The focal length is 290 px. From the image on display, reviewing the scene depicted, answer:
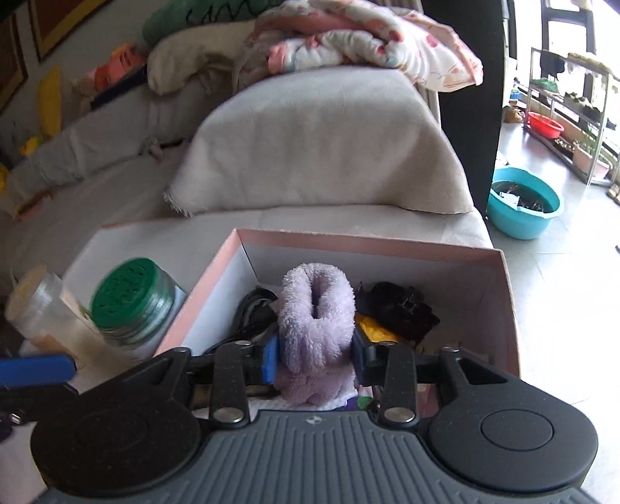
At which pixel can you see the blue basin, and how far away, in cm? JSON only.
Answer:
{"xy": [521, 209], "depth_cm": 84.1}

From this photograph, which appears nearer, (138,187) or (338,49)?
(338,49)

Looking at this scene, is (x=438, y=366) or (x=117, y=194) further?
(x=117, y=194)

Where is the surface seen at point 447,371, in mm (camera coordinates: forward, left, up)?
(73, -38, -31)

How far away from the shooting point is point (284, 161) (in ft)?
0.964

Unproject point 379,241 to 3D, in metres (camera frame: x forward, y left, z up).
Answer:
(0.187, -0.043, 0.013)

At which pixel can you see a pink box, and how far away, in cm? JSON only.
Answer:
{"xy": [500, 310], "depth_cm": 14.6}

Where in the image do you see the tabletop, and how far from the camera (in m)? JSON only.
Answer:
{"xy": [116, 248], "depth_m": 0.354}

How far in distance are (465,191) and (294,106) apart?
0.623 feet

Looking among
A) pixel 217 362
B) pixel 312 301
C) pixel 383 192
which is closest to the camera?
pixel 217 362

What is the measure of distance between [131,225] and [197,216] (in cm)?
13.7

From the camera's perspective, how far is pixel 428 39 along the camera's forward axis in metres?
0.315

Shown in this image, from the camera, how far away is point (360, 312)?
0.654ft

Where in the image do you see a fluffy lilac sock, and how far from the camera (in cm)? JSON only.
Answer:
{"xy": [316, 310], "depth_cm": 13.3}

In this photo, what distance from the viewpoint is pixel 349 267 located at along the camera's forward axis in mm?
209

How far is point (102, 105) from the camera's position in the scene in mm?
800

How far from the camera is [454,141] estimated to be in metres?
0.750

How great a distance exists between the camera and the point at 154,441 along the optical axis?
4.3 centimetres

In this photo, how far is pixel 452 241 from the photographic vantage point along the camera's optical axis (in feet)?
0.862

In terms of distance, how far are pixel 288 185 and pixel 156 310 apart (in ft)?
0.666

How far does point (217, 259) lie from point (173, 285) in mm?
38
